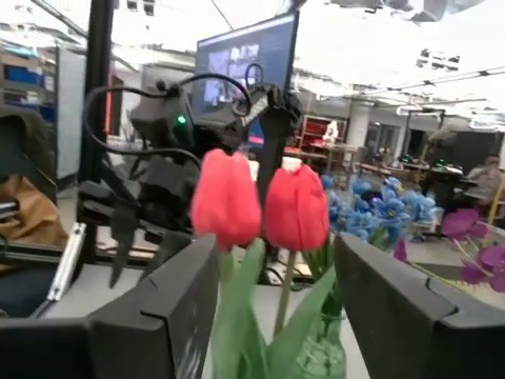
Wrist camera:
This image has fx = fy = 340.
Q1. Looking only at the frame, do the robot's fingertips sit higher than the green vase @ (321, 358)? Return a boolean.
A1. true

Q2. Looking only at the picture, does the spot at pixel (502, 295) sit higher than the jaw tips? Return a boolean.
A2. false

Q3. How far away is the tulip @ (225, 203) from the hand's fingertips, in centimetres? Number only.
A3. 5.1

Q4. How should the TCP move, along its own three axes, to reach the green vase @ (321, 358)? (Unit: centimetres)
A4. right by 8.5, down by 29.1, forward by 23.0

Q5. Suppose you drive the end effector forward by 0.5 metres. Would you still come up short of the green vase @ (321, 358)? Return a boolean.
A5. false

